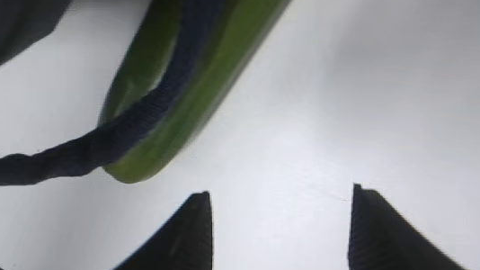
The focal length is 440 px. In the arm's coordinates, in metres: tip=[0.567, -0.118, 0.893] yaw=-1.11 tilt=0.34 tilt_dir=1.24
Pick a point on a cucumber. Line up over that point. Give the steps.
Cucumber: at (238, 29)
Where the gripper would land: (325, 144)
Gap right in the picture ≈ -0.031 m
Gap up in the picture ≈ 0.054 m
Picture right, in the arm's axes = (cos(yaw), sin(yaw)) = (cos(-1.11), sin(-1.11)) = (0.445, -0.896)
Picture up, in the arm's axes = (-sin(yaw), cos(yaw)) = (0.896, 0.445)
Move = gap right × picture right + gap up × picture up = -0.031 × (0.445, -0.896) + 0.054 × (0.896, 0.445) = (0.035, 0.052) m
Target = tip + move = (0.567, -0.118) + (0.035, 0.052) = (0.602, -0.066) m
Length of the move = √(0.035² + 0.052²) = 0.063 m
Lined up before moving (within 0.02 m)? 0.063 ≥ 0.02, so no
